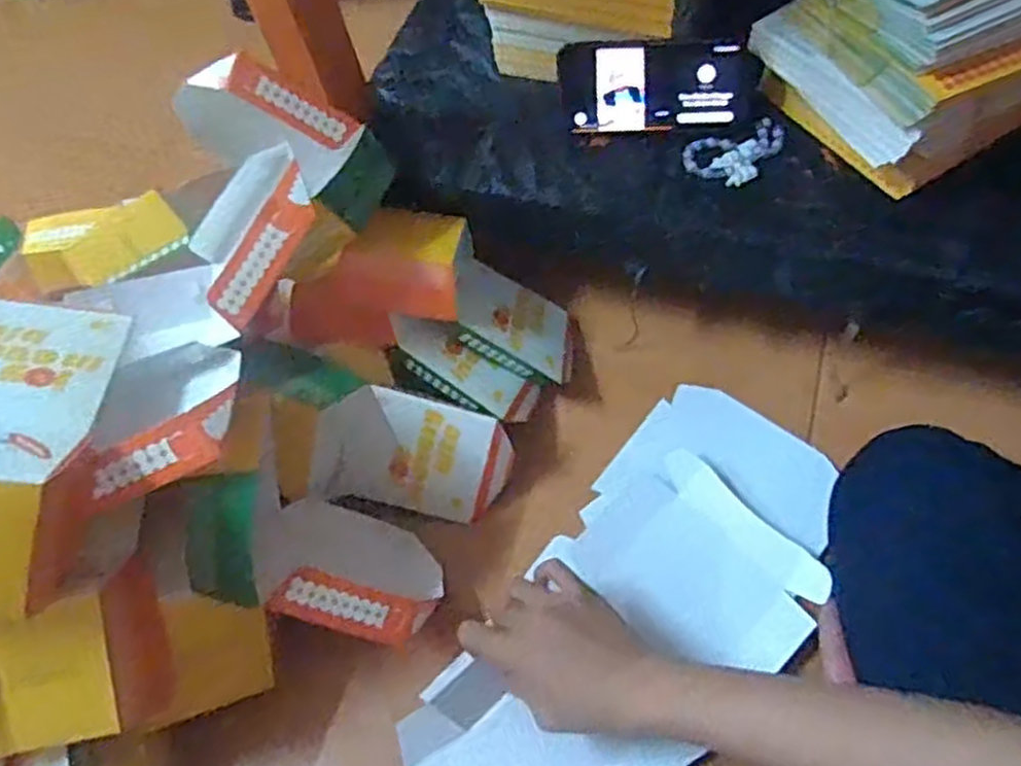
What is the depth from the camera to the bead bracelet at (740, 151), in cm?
68.3
